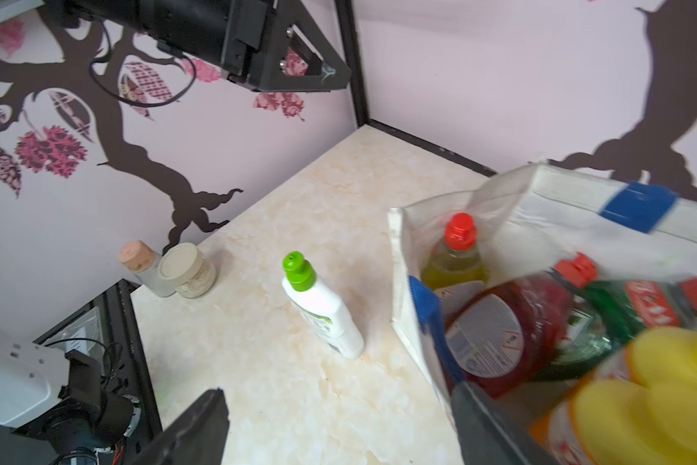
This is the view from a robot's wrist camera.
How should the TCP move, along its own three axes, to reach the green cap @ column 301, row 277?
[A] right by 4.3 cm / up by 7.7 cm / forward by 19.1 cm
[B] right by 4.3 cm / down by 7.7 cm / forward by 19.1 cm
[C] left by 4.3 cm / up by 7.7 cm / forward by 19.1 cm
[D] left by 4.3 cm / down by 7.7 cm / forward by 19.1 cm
D
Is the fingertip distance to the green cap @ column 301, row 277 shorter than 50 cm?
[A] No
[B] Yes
B
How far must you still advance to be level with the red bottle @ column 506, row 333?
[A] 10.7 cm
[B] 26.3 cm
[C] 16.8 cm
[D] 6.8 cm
C
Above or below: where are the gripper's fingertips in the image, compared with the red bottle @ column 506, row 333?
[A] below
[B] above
A
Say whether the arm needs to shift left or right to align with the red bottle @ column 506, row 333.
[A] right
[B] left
A
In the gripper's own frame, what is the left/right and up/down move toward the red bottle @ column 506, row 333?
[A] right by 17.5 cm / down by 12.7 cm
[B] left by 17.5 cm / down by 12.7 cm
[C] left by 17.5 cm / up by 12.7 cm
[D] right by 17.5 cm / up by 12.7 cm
A
